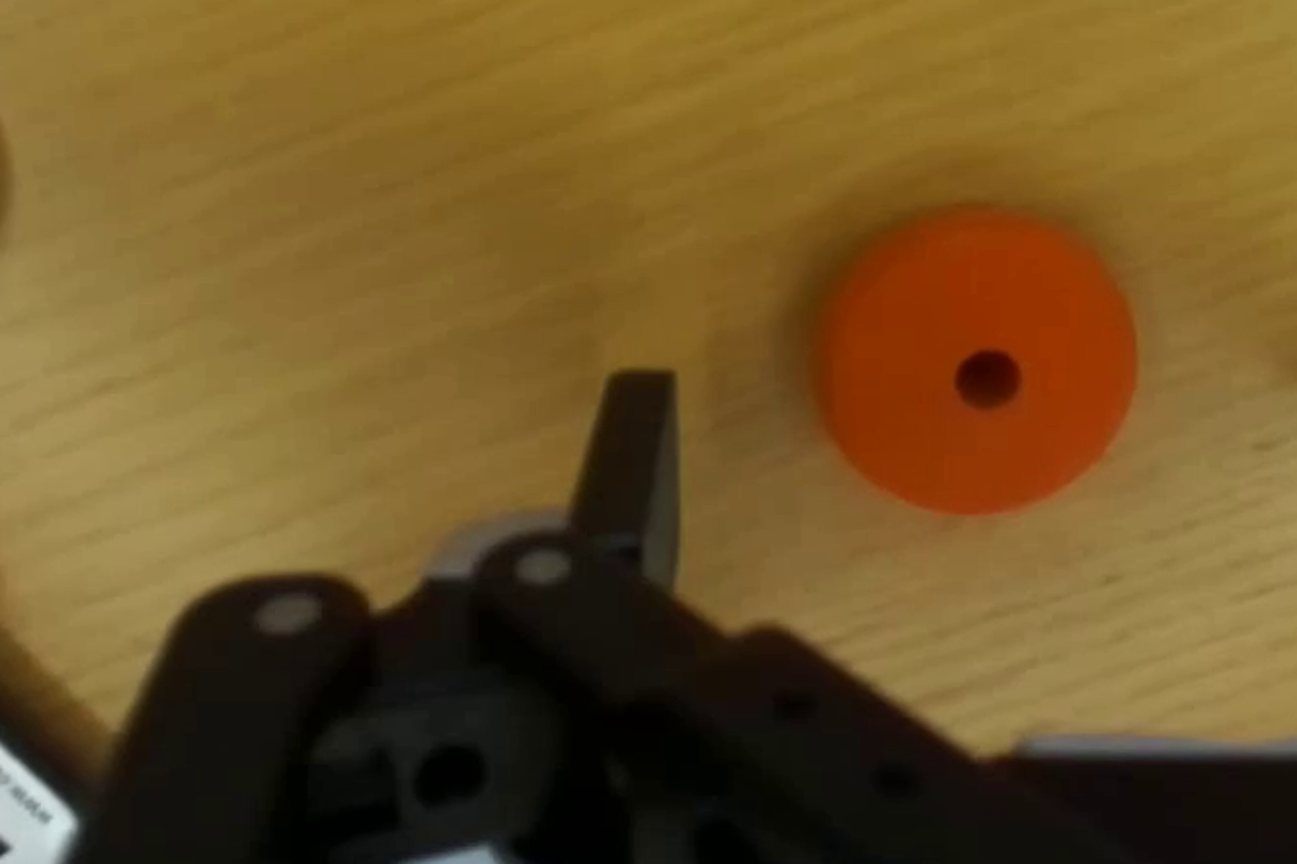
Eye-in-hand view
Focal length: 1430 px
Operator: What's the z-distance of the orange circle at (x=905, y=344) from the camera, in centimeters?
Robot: The orange circle at (x=905, y=344) sits about 16.0 cm away.
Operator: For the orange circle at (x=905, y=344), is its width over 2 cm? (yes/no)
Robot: Yes
